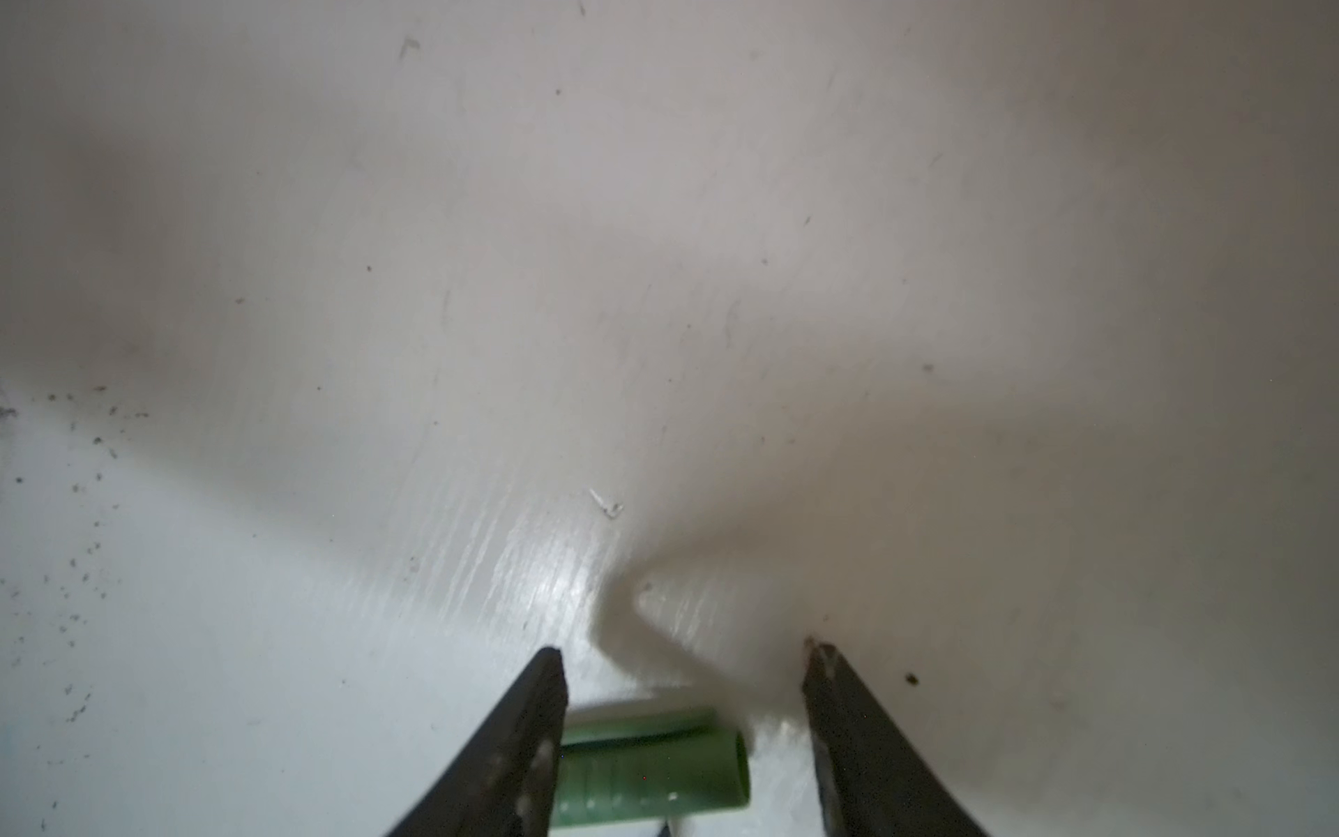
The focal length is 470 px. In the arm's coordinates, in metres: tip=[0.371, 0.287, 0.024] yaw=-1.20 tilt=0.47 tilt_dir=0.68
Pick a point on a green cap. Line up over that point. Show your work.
Green cap: at (653, 775)
Where the gripper would land: (688, 648)
Gap right in the picture ≈ -0.006 m
Gap up in the picture ≈ -0.024 m
Picture right, in the arm's axes = (cos(yaw), sin(yaw)) = (cos(-1.20), sin(-1.20)) = (0.362, -0.932)
Picture up, in the arm's axes = (-sin(yaw), cos(yaw)) = (0.932, 0.362)
Move = gap right × picture right + gap up × picture up = -0.006 × (0.362, -0.932) + (-0.024) × (0.932, 0.362) = (-0.025, -0.003) m
New position = tip + move = (0.371, 0.287) + (-0.025, -0.003) = (0.346, 0.284) m
Length of the move = √((-0.025)² + (-0.003)²) = 0.025 m
Already lined up (within 0.02 m)? 0.025 ≥ 0.02, so no
